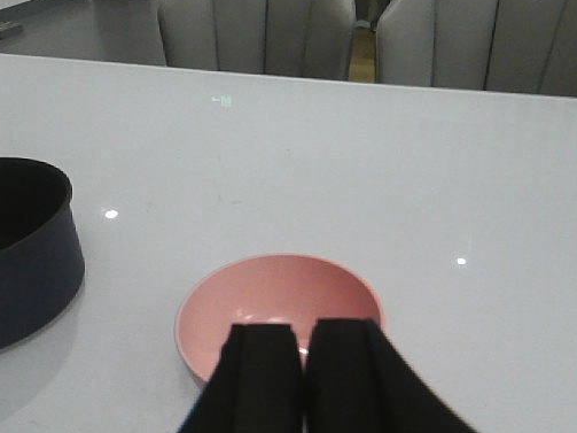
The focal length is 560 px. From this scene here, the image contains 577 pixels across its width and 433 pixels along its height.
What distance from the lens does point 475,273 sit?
49.2 centimetres

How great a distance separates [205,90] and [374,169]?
356 mm

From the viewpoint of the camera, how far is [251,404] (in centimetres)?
8.8

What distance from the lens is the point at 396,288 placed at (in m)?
0.476

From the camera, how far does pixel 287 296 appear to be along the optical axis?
0.422m

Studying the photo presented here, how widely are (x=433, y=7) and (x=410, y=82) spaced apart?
15.9 centimetres

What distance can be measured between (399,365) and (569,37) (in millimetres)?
1213

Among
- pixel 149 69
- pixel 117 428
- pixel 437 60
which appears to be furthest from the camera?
pixel 437 60

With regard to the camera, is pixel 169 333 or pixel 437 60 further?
pixel 437 60

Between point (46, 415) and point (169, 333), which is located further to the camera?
point (169, 333)

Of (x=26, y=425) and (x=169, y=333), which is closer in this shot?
(x=26, y=425)

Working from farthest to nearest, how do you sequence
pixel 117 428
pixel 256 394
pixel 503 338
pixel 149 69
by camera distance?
pixel 149 69 → pixel 503 338 → pixel 117 428 → pixel 256 394

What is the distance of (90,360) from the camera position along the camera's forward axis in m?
0.418

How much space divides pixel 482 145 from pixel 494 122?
7.9 centimetres

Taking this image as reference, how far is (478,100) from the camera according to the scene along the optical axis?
0.823m

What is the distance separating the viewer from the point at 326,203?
23.41 inches

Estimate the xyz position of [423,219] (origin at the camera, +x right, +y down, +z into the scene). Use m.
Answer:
(0.135, 0.003, 0.565)

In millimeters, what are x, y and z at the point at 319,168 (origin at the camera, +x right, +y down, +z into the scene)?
(36, -57, 661)

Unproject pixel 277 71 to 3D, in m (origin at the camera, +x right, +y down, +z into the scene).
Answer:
(-0.029, -0.360, 1.403)

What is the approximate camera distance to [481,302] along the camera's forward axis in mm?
460

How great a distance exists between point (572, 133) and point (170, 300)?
55.2 cm

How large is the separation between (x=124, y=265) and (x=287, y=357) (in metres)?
0.435

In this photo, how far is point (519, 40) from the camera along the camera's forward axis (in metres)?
1.188
